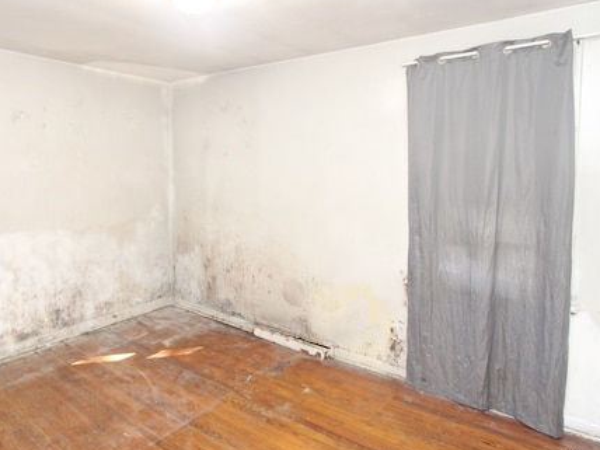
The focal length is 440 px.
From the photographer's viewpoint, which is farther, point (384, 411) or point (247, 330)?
point (247, 330)

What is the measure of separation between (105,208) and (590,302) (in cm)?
381

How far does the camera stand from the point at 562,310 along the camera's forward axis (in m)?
2.75

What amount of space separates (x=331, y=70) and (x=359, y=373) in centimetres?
238

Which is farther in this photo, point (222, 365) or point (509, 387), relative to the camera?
point (222, 365)

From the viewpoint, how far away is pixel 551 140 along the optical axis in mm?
2732

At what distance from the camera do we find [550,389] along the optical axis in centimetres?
281

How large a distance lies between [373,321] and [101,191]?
8.93 ft

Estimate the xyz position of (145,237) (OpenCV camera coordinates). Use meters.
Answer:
(-1.64, 0.13, 4.47)

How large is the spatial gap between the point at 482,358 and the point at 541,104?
1.60 m

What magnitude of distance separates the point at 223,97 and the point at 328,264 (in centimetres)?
191

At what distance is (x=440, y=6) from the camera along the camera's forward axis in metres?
2.57

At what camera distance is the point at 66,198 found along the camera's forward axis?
3.69 m

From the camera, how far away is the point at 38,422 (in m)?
2.58

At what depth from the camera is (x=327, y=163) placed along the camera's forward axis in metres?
3.64

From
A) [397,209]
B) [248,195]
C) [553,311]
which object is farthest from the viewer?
[248,195]

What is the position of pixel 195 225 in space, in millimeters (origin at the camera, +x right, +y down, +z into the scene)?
(-1121, -2, 4567)

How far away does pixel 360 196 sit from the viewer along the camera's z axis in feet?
11.5

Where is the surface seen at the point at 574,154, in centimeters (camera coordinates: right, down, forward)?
(152, -40, 269)

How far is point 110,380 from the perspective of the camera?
3.13 metres

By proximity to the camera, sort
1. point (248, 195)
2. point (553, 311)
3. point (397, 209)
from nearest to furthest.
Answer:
point (553, 311) < point (397, 209) < point (248, 195)

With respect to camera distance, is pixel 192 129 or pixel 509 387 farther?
pixel 192 129

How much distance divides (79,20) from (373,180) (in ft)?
7.52
